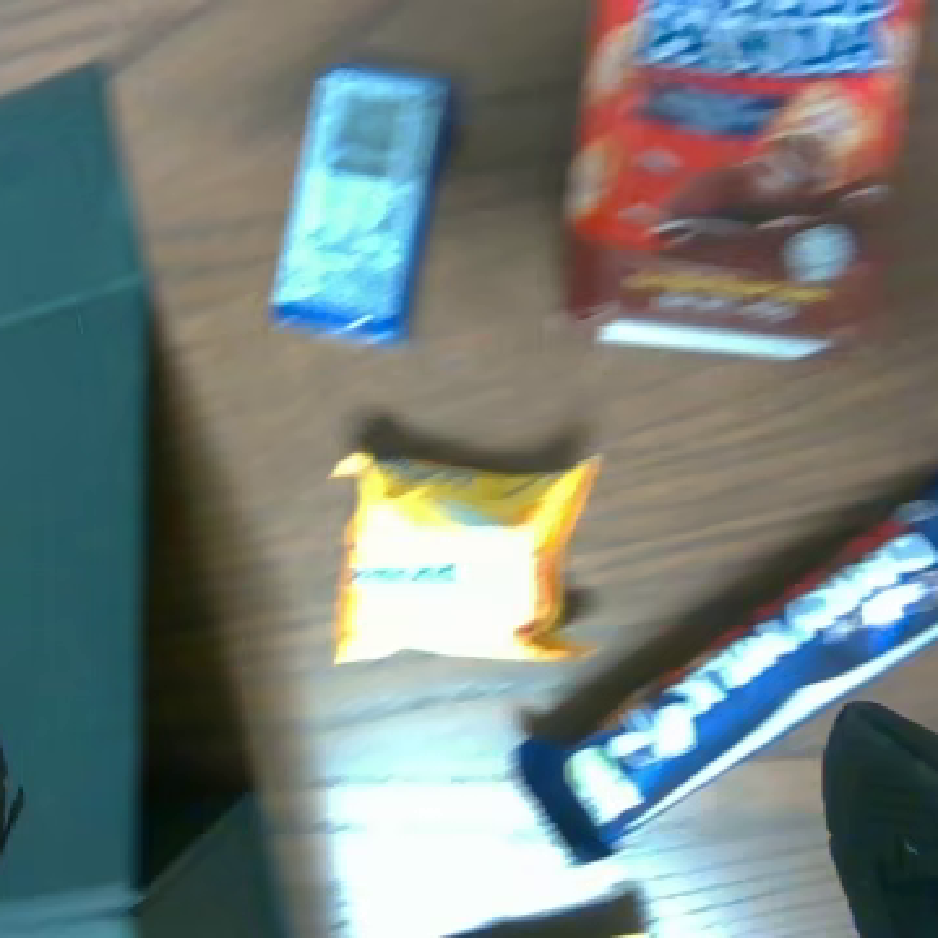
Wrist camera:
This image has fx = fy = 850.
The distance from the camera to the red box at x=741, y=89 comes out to 20.6 cm.
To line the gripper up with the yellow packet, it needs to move 1.4 cm right.
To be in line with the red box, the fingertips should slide 8.2 cm right.
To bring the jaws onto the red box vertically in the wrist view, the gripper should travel 6.9 cm up.
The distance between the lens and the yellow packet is 22.7 cm.
